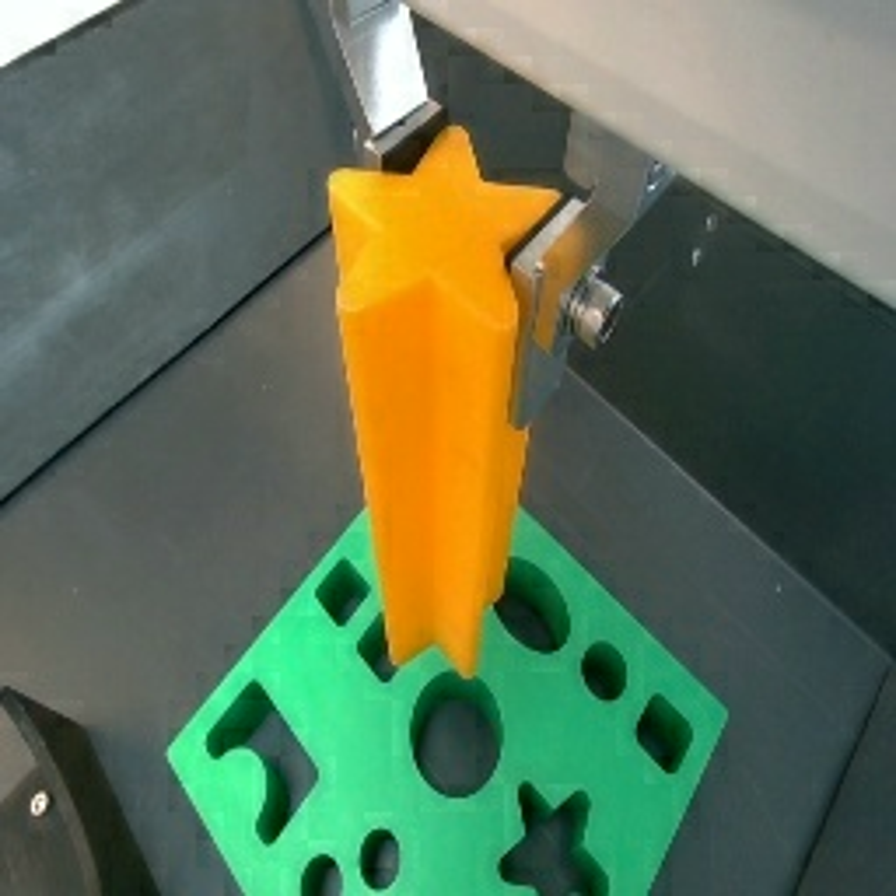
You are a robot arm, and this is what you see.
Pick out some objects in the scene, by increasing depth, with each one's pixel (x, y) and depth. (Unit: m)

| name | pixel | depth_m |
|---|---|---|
| black plastic part | [64, 831] | 0.327 |
| green shape sorter board | [302, 768] | 0.341 |

